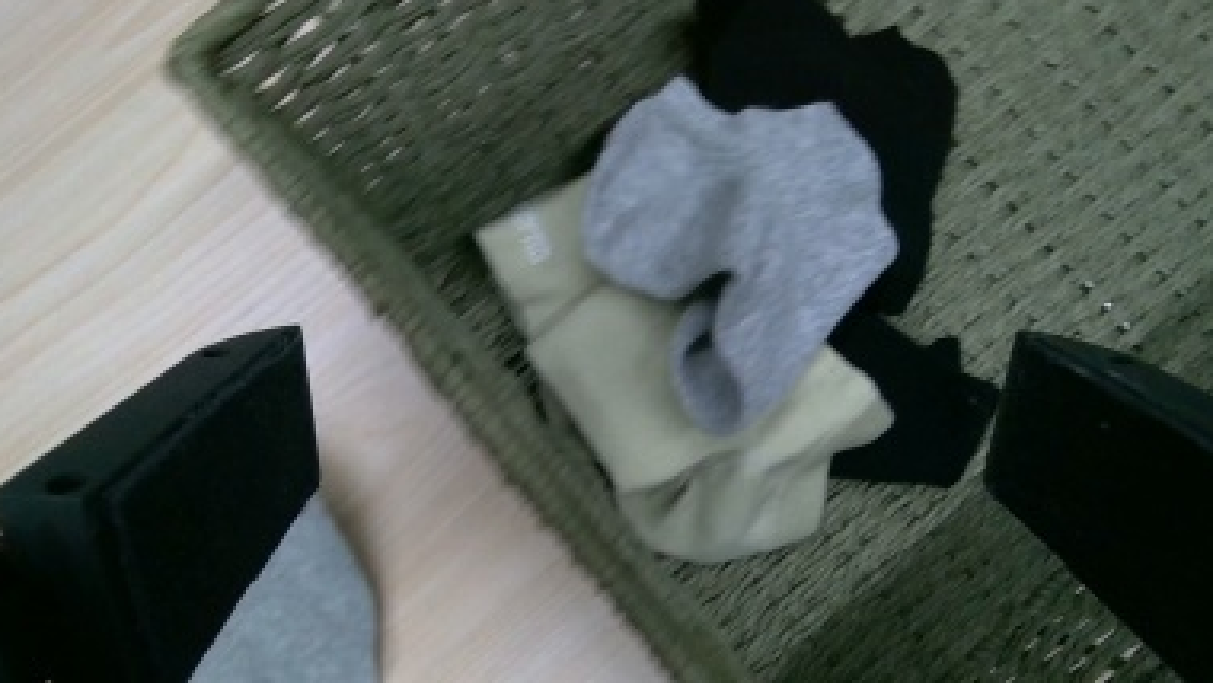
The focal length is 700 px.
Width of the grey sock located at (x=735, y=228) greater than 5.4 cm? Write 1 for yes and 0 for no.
1
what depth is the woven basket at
approximately 20.2 cm
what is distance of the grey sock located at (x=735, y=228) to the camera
approximately 18.8 cm
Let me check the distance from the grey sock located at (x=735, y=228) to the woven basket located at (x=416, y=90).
approximately 10.1 cm
